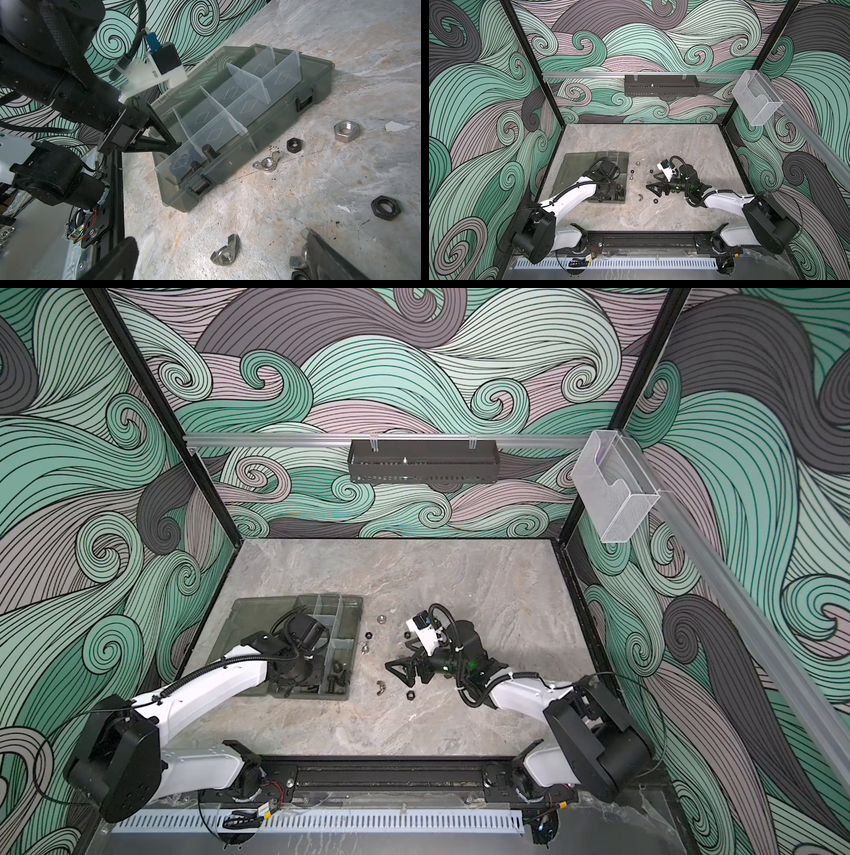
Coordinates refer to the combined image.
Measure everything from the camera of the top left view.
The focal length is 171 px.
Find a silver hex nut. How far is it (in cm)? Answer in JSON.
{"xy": [347, 131], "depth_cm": 22.0}
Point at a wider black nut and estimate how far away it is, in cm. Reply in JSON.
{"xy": [386, 208], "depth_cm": 16.2}
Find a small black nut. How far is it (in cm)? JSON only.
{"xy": [294, 145], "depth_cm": 24.5}
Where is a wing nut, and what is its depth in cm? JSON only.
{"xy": [267, 164], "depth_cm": 24.9}
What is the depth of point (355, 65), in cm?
27.4
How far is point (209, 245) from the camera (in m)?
0.223
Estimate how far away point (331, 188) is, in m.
0.194
